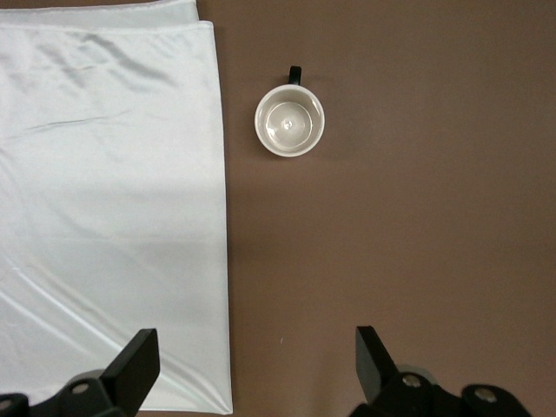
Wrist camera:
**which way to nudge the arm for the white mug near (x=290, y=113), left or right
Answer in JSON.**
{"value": "right"}

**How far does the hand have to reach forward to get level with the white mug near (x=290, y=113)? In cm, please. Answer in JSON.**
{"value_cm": 38.6}

